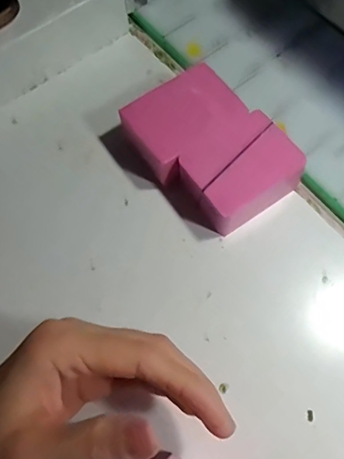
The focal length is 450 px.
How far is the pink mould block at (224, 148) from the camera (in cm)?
30.1
